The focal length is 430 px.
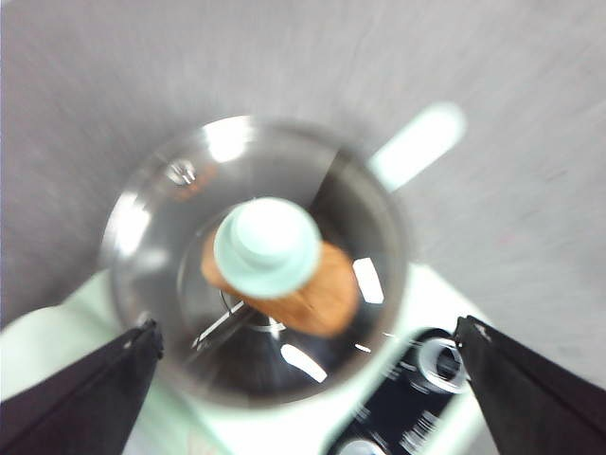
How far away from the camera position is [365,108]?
0.427 meters

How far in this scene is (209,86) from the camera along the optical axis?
1.371ft

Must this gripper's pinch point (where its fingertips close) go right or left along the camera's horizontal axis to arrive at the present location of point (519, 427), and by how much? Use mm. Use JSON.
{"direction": "right", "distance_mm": 44}

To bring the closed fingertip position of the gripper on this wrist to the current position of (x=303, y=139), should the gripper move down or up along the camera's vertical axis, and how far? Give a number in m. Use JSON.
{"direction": "up", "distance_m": 0.079}

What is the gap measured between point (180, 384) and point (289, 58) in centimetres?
34.1

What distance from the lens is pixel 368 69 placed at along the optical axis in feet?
1.447

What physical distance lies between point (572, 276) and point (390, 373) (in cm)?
21.3

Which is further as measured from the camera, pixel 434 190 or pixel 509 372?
pixel 434 190

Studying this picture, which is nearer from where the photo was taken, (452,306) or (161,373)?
(161,373)

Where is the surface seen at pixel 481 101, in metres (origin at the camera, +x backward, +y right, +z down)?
(-0.440, 0.174, -0.128)

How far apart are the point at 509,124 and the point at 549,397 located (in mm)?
409

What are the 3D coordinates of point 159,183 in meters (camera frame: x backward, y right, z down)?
(-0.228, -0.080, -0.024)

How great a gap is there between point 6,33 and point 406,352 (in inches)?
18.48

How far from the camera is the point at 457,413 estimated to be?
288 mm

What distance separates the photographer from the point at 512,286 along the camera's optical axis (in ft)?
1.244

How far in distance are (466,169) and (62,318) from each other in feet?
1.161

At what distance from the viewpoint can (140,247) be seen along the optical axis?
0.744 ft

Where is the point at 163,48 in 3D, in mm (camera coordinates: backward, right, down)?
(-425, -145, -176)

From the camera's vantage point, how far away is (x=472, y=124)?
16.96 inches

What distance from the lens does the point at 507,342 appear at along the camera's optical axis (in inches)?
3.99

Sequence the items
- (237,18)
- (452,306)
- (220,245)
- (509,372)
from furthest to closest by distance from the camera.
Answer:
(237,18) → (452,306) → (220,245) → (509,372)

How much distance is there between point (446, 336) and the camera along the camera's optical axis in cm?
29.3

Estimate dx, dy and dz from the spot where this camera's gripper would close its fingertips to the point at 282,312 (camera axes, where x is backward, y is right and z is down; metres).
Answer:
(-0.104, -0.016, 0.015)

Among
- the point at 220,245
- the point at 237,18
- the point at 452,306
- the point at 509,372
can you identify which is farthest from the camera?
the point at 237,18

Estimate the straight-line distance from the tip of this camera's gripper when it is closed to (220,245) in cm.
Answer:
8.9

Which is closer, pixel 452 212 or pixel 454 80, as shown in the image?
pixel 452 212

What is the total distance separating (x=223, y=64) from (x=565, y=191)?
35.4cm
